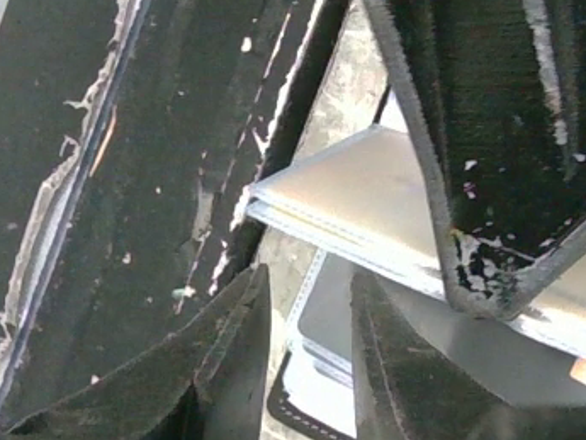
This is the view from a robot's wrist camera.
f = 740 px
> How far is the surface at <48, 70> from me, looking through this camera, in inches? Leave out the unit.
10.1
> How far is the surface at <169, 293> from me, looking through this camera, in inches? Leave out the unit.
9.3
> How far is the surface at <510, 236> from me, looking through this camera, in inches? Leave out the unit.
4.8
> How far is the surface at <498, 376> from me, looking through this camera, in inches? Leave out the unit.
7.5
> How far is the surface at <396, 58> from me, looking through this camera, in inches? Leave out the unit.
4.2
